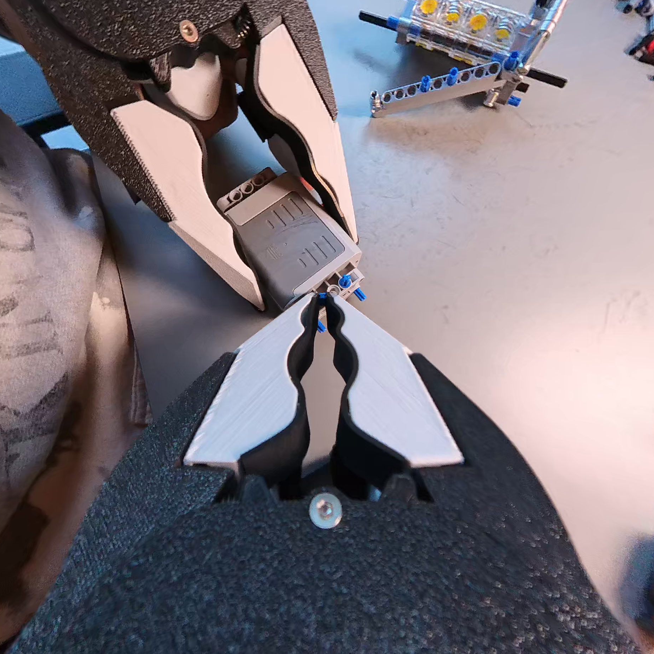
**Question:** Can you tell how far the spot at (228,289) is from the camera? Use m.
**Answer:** 0.18 m

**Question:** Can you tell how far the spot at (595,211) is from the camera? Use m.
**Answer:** 0.20 m

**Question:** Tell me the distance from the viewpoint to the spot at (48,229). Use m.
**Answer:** 0.15 m

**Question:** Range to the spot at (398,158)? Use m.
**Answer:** 0.21 m

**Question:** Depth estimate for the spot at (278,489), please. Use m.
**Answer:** 0.16 m

